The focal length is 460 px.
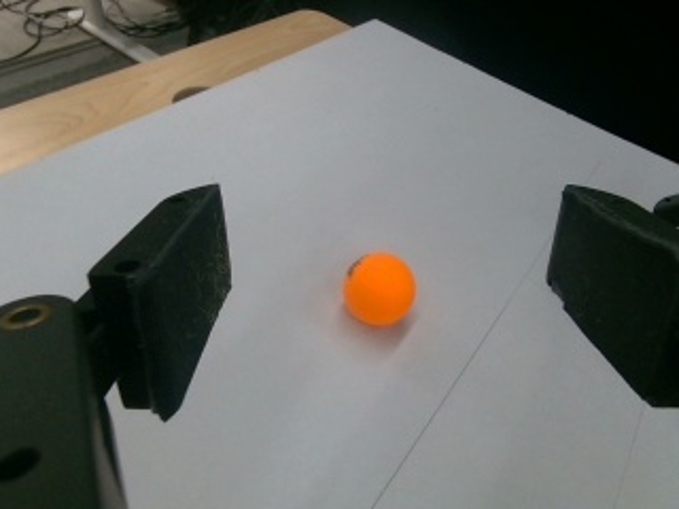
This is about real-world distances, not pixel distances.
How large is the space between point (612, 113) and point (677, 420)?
2.648 feet

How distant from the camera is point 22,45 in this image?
5.448ft

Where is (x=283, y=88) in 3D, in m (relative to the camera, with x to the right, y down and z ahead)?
(-0.051, -0.153, 0.424)

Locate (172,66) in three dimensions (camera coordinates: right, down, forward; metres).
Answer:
(-0.164, -0.186, 0.459)

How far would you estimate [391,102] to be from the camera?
434 mm

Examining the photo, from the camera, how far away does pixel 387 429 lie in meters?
0.224

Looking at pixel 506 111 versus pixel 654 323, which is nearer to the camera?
pixel 654 323

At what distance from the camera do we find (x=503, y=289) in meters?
0.296

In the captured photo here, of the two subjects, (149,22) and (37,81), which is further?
(149,22)

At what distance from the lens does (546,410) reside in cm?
24.2

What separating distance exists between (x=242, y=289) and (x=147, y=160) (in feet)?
0.445

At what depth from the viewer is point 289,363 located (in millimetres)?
241

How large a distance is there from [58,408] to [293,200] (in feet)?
0.906

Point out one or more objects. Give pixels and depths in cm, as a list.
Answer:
- ball (378, 289): 23.9 cm

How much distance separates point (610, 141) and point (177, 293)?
485 millimetres

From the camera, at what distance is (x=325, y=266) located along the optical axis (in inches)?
11.36

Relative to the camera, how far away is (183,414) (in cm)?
21.7

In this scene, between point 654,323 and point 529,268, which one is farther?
point 529,268
